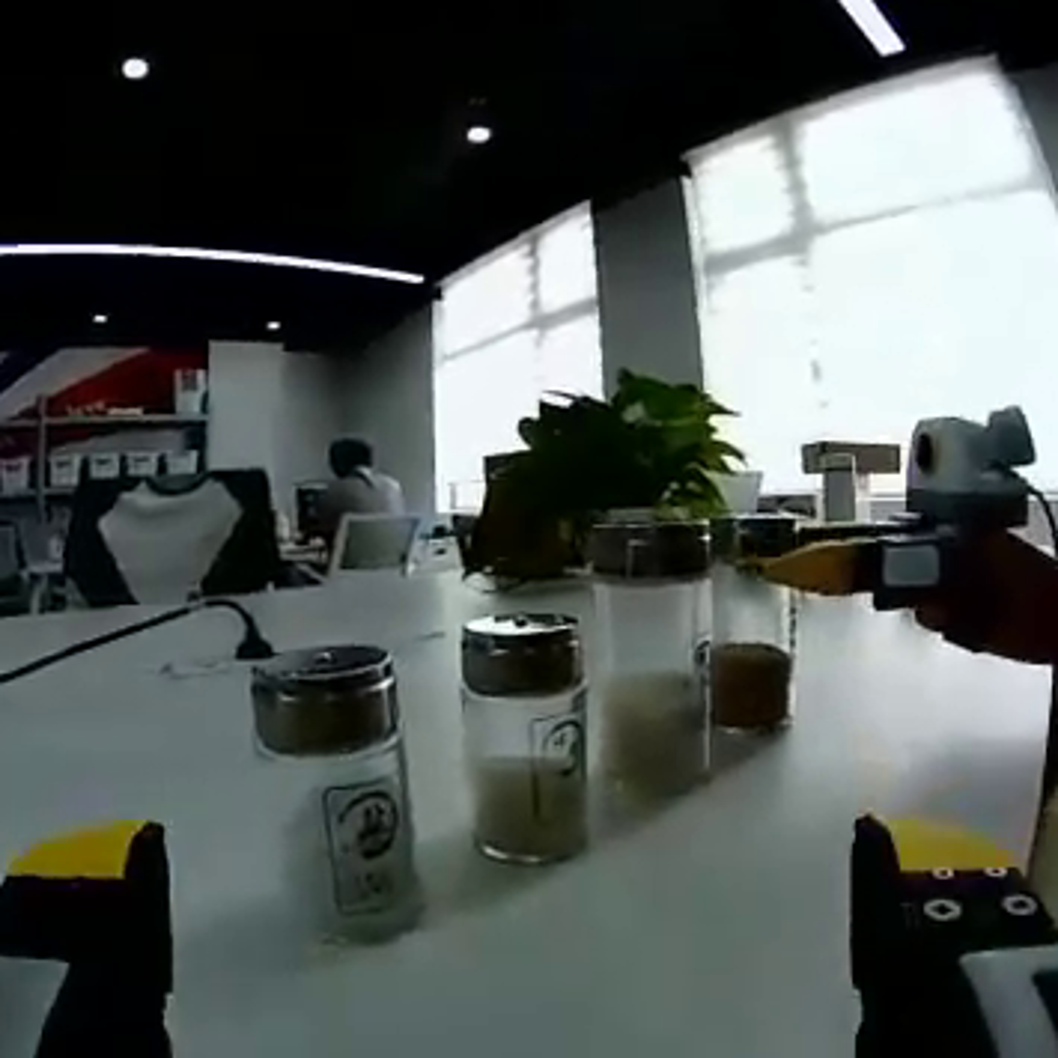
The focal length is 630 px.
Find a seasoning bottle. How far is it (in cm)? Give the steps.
Location: (526, 683)
Opposite edges: (466, 739), (585, 739)
Size in pixels = 585 - 466 = 119 px
Actual size ≈ 4.2 cm
Distance from the camera = focal length · actual size / size in pixels = 630 · 4.2 / 119 = 22.2 cm
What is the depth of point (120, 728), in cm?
34.3
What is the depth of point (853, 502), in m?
1.013
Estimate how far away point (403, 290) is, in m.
4.643
